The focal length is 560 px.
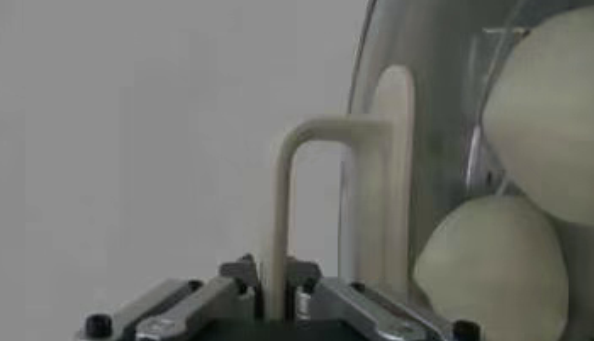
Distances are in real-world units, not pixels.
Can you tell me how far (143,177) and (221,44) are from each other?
147 mm

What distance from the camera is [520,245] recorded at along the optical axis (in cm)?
23.4

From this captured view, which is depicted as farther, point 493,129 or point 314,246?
point 314,246

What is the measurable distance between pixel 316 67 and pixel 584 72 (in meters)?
0.37

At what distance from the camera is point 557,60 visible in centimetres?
18.5

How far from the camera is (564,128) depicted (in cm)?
18.0

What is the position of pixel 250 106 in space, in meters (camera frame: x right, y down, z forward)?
(-0.046, -0.063, 0.537)

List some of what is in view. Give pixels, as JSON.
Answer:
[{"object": "cover", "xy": [421, 2]}]

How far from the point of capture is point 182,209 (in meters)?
0.54

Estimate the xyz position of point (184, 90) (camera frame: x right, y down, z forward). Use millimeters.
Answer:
(-109, -77, 527)

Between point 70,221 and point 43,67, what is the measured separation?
14.7 centimetres

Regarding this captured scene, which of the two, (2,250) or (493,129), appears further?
(2,250)

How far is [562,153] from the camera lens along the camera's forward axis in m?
0.18

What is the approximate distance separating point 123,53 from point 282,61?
15.2 centimetres

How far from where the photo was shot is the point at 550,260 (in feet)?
0.76

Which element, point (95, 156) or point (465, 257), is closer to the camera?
point (465, 257)

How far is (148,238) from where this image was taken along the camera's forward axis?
20.81 inches

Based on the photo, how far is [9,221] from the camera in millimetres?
504
